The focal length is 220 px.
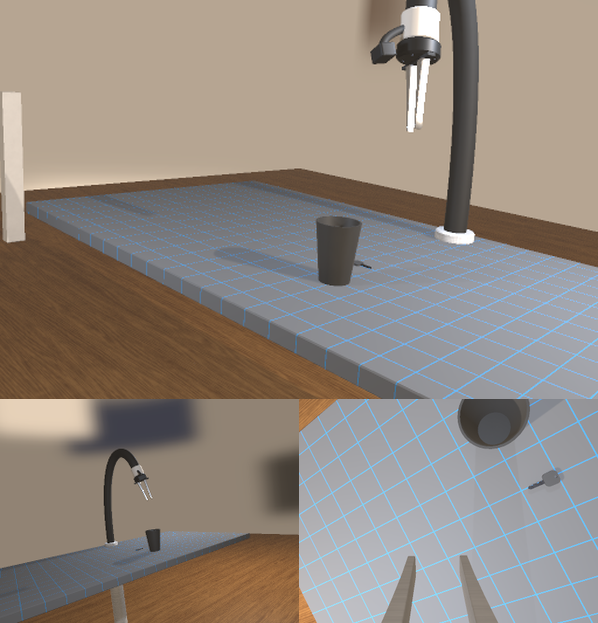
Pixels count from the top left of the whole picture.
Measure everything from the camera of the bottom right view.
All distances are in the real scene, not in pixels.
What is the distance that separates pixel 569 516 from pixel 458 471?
0.185m

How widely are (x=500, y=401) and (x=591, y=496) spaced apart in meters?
0.193

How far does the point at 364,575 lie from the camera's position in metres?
0.464

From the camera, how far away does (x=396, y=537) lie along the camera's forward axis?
430 millimetres

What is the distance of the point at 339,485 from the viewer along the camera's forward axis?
0.438m

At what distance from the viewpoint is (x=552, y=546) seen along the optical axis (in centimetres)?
37.2

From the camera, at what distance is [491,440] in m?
0.356

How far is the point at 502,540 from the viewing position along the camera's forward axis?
1.269 feet

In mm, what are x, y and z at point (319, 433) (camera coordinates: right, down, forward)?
(-270, -161, 426)

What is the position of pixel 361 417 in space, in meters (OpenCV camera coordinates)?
(-0.168, -0.181, 0.400)

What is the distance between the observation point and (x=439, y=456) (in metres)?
0.382

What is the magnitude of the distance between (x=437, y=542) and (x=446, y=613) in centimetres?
14.1

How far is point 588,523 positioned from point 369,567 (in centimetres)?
40.1

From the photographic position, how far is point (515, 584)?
396mm
